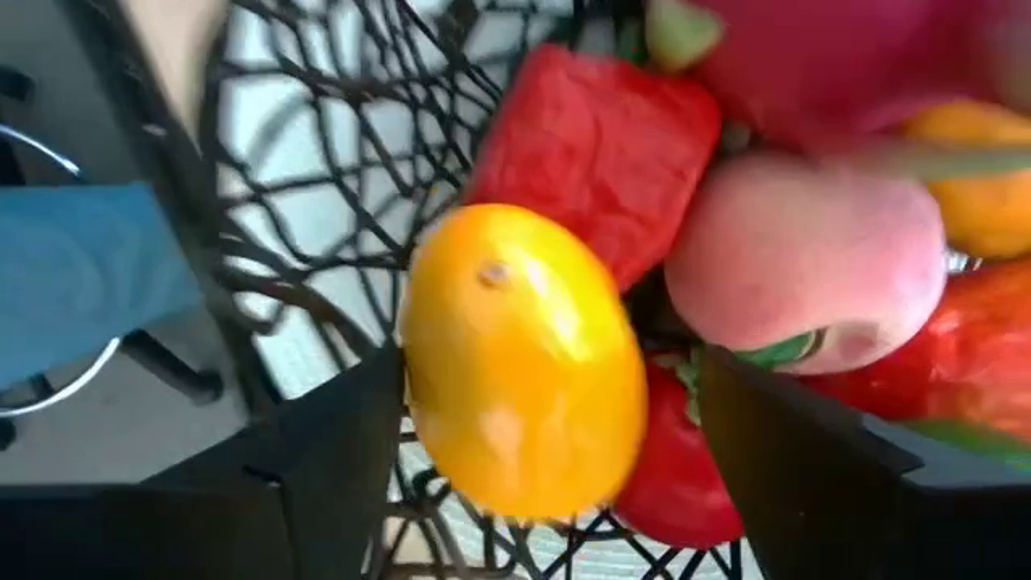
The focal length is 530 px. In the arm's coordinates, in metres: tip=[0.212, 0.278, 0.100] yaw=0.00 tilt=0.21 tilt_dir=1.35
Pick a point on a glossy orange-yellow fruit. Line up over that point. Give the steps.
Glossy orange-yellow fruit: at (519, 379)
Where the gripper would land: (565, 379)
Error right in the image ≈ -0.010 m
Error up in the image ≈ 0.005 m
Image right, in the arm's axes = (cos(yaw), sin(yaw)) = (cos(0.00), sin(0.00)) = (1.000, 0.000)
Image up, in the arm's axes = (-sin(yaw), cos(yaw)) = (0.000, 1.000)
Move = error right × image right + error up × image up = -0.010 × (1.000, 0.000) + 0.005 × (0.000, 1.000) = (-0.010, 0.005) m
Target = tip + move = (0.212, 0.278) + (-0.010, 0.005) = (0.202, 0.283) m
Distance to move = √((-0.010)² + 0.005²) = 0.011 m
Already lined up (within 0.02 m)? 0.011 < 0.02, so yes
